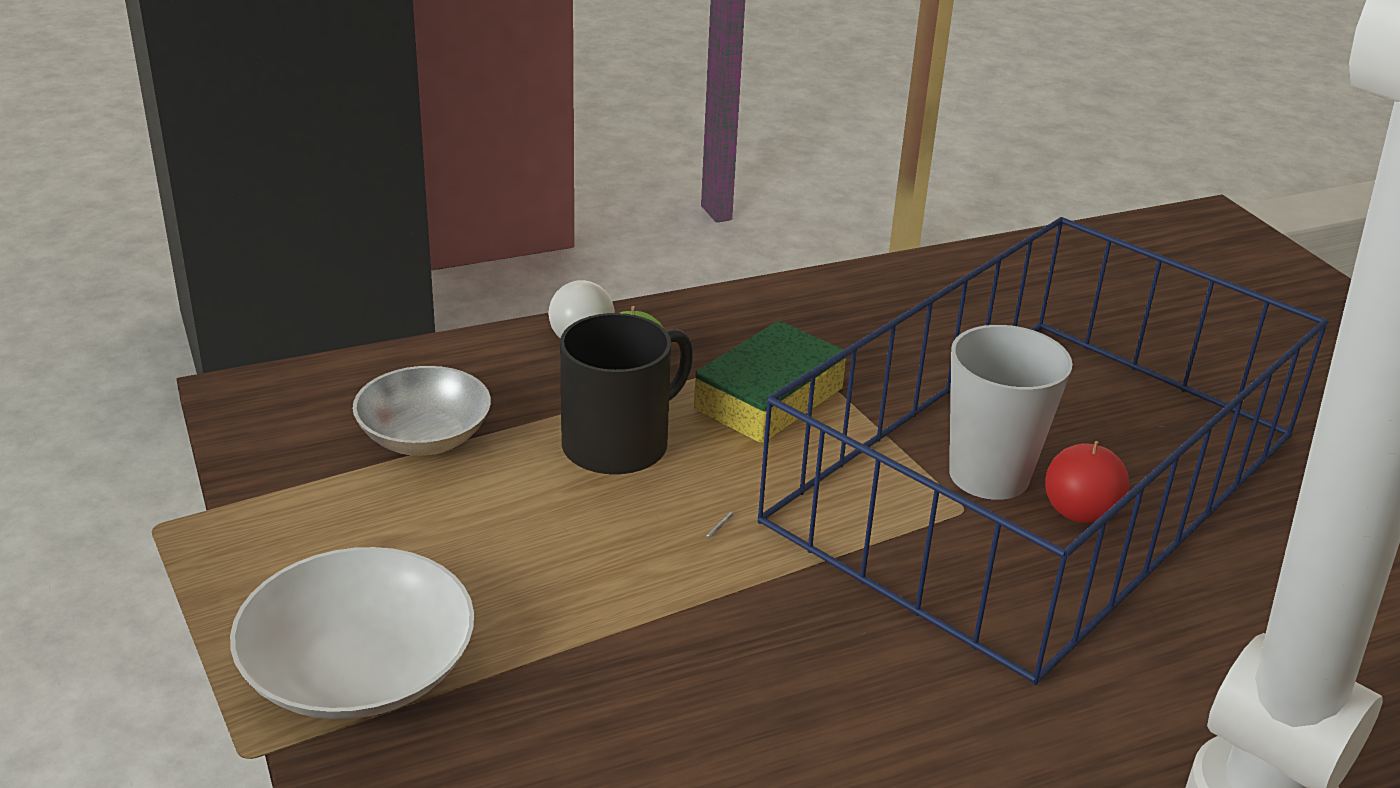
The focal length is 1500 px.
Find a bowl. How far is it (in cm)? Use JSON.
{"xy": [352, 632], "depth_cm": 99.0}
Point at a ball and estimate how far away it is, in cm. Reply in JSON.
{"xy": [577, 304], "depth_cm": 126.7}
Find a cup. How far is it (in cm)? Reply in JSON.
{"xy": [1002, 414], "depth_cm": 108.9}
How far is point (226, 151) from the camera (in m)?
2.322
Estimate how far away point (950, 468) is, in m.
1.164
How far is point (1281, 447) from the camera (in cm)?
122.0
